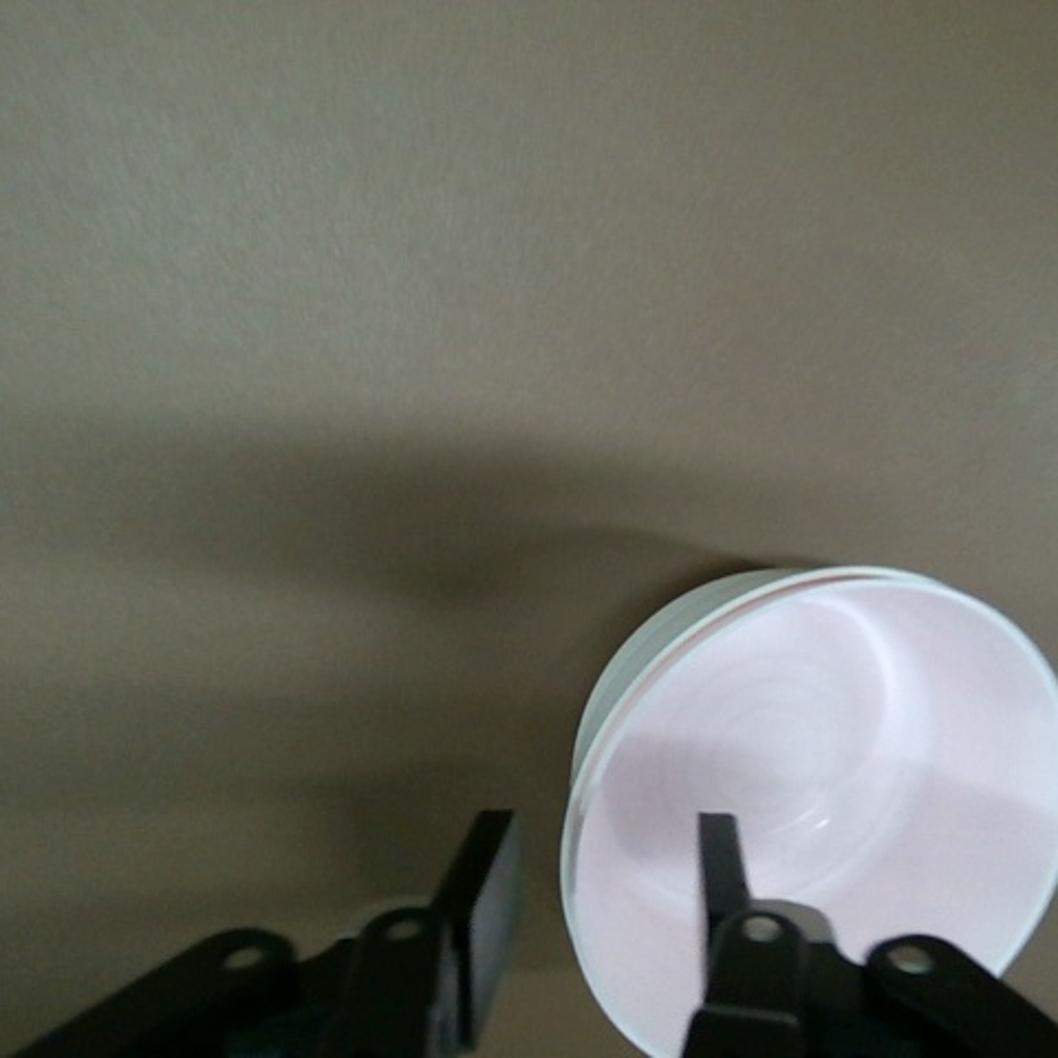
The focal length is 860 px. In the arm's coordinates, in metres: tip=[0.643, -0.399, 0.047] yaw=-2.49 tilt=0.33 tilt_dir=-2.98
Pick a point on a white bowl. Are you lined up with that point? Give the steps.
White bowl: at (657, 662)
Where the gripper would land: (553, 734)
Error right in the picture ≈ 0.017 m
Error up in the picture ≈ 0.032 m
Picture right, in the arm's axes = (cos(yaw), sin(yaw)) = (cos(-2.49), sin(-2.49)) = (-0.795, -0.606)
Picture up, in the arm's axes = (-sin(yaw), cos(yaw)) = (0.606, -0.795)
Move = error right × picture right + error up × picture up = 0.017 × (-0.795, -0.606) + 0.032 × (0.606, -0.795) = (0.006, -0.036) m
Target = tip + move = (0.643, -0.399) + (0.006, -0.036) = (0.649, -0.435) m
Length of the move = √(0.006² + (-0.036)²) = 0.036 m
Lined up (within 0.02 m)? 0.036 ≥ 0.02, so no
